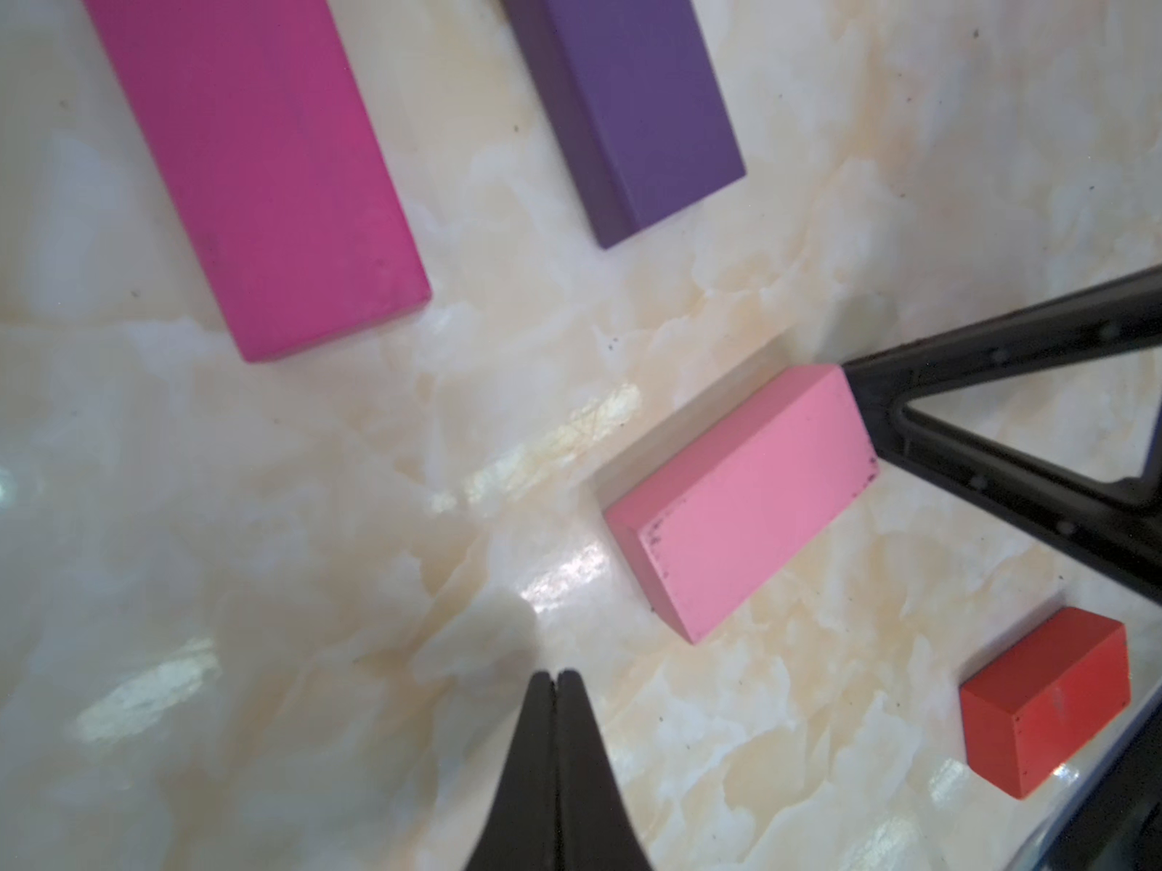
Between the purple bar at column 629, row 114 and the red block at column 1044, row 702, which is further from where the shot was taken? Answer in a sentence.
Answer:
In terms of distance to the camera, between the red block at column 1044, row 702 and the purple bar at column 629, row 114 the larger belongs to the red block.
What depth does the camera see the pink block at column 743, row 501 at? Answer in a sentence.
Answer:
The pink block at column 743, row 501 is at a depth of 97 millimeters.
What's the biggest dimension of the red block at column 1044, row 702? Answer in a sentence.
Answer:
The maximum extent of the red block at column 1044, row 702 is roughly 66 millimeters.
